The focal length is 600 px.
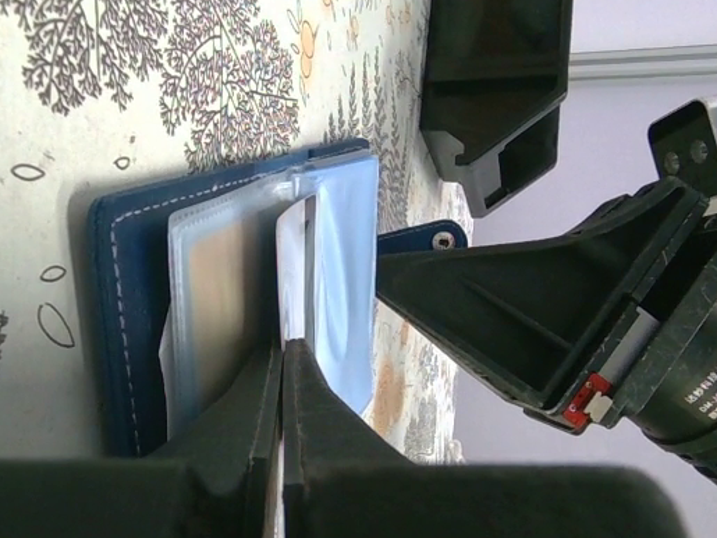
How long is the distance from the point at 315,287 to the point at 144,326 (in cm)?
7.5

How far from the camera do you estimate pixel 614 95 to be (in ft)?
2.608

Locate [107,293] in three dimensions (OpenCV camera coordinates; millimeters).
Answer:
(-41, 4, 94)

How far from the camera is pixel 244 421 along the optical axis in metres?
0.089

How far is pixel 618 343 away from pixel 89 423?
18.4 cm

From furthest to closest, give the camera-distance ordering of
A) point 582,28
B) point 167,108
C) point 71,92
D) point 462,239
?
1. point 582,28
2. point 462,239
3. point 167,108
4. point 71,92

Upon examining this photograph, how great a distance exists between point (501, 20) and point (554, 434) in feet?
1.595

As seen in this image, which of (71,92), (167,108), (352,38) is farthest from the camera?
(352,38)

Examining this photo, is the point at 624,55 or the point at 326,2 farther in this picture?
the point at 624,55

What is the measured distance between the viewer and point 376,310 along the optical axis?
0.287m

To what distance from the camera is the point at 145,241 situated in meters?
0.101

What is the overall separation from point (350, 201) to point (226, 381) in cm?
8.4

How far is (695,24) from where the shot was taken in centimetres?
71.6

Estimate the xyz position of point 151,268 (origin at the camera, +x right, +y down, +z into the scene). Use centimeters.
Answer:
(-3.7, 0.0, 10.3)

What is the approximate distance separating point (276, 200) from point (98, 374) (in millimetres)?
67

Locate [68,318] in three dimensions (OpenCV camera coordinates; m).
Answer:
(-0.046, 0.008, 0.089)

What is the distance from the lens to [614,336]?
21.9 centimetres

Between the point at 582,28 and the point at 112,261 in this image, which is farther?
the point at 582,28

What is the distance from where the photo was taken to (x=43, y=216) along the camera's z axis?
3.27 inches

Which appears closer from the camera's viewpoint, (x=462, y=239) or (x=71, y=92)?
(x=71, y=92)

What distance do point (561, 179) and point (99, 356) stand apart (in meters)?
0.755

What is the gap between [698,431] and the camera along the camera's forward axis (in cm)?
23.4

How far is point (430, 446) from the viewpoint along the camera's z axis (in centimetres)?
49.9
